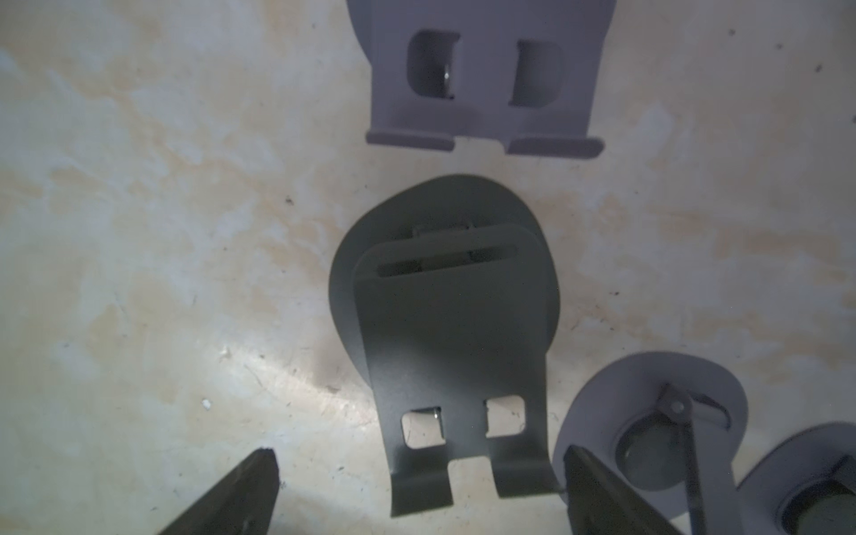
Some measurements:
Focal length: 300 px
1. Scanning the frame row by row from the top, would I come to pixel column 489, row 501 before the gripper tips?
No.
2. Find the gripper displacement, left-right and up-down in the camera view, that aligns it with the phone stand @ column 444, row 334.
Right: 6 millimetres, up: 32 millimetres.
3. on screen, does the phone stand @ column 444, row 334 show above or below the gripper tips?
Above.
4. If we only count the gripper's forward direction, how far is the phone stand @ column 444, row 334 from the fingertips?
17 millimetres.
